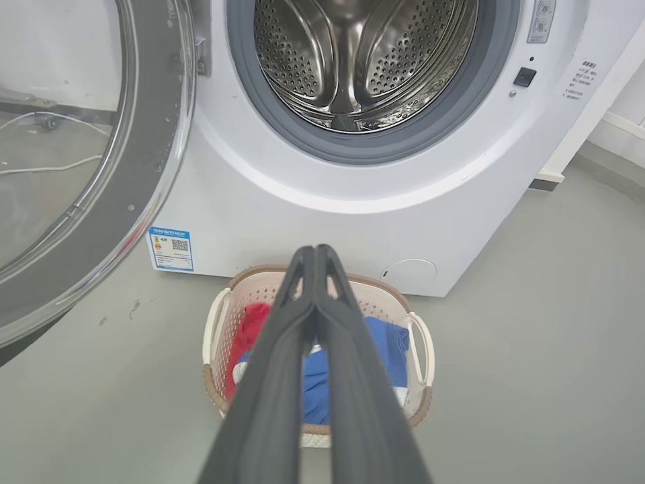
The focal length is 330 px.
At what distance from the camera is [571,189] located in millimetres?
1287

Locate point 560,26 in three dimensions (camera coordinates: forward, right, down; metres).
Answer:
(0.360, 0.279, -0.253)

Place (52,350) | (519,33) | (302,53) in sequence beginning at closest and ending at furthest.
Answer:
(519,33) < (52,350) < (302,53)

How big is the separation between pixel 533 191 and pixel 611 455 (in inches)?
35.42

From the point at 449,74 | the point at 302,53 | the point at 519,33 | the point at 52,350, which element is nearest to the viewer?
the point at 519,33

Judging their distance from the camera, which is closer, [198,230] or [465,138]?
[465,138]

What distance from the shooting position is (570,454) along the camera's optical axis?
548 millimetres

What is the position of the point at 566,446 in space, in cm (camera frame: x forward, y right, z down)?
(55.8, 42.8, 36.1)

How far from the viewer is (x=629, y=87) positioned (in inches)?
54.18

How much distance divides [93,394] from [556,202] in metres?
1.436

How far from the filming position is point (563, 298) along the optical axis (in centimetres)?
82.4

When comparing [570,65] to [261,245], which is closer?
[570,65]

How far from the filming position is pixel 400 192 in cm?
52.8

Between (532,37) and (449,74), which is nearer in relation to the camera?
(532,37)

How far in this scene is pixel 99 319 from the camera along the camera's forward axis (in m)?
0.578

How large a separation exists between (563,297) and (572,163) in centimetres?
98.2

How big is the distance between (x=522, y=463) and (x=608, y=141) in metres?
1.693

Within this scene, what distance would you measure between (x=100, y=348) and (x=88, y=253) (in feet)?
1.136

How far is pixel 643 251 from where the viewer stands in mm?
1045

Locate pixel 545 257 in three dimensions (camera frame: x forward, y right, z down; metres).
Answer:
(0.934, 0.647, 0.045)

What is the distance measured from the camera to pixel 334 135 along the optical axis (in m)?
0.481

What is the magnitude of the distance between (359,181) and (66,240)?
1.221ft

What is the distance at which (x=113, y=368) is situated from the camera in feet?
1.717
